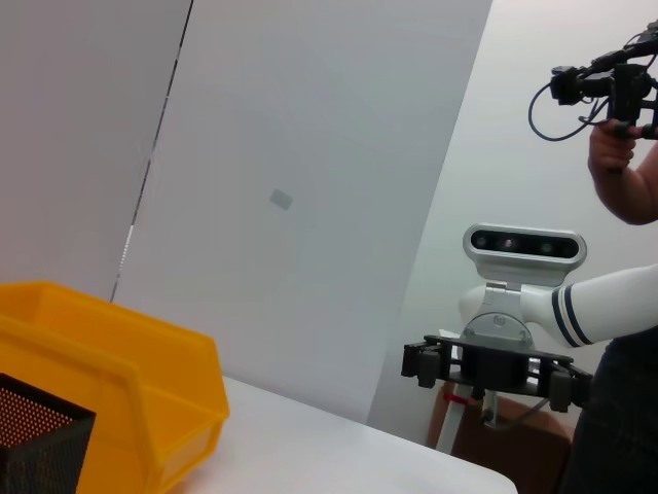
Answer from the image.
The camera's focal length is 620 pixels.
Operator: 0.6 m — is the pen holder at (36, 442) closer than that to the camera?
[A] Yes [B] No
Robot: A
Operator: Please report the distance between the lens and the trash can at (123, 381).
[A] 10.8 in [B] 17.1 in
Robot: B
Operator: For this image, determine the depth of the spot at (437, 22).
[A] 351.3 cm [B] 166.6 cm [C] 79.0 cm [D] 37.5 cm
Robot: C
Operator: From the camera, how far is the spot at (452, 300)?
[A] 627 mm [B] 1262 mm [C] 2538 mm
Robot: C
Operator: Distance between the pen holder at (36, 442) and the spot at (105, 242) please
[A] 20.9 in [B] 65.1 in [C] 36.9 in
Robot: A
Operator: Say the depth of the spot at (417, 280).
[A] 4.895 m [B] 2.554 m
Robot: B
